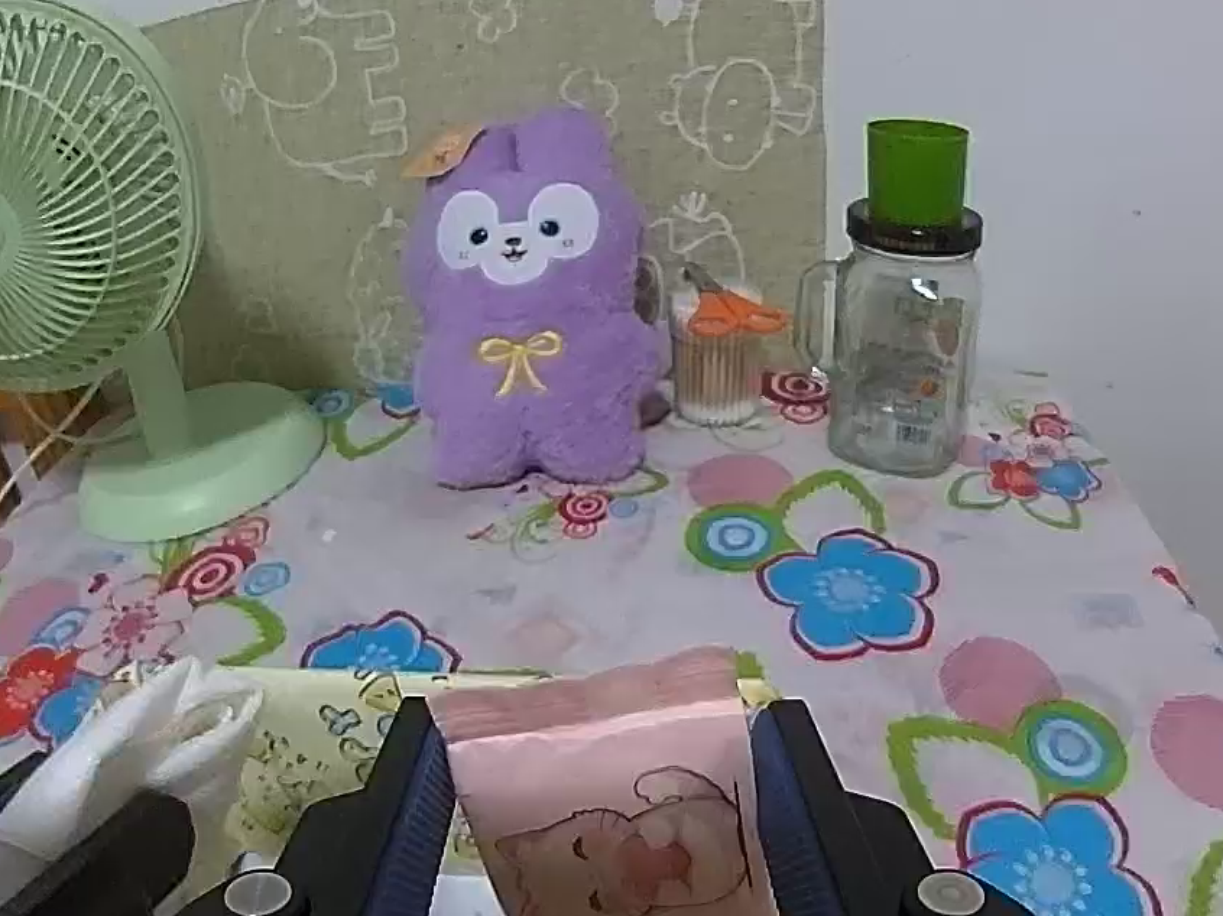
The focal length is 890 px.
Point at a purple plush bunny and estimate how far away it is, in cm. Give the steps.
Pixel: (539, 361)
Edges: (419, 310), (633, 289)
Apparent size = √((633 − 419)² + (310 − 289)²) = 215 px
Real size ≈ 12.0 cm
Distance from the camera = focal length × real size / apparent size = 890 × 12.0 / 215 = 49.7 cm
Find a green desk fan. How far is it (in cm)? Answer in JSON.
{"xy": [18, 159], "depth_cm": 31.8}
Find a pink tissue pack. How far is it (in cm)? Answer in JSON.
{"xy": [604, 798], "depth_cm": 11.2}
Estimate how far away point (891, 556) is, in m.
0.41
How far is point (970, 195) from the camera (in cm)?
52.1
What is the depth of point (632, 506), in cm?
46.7
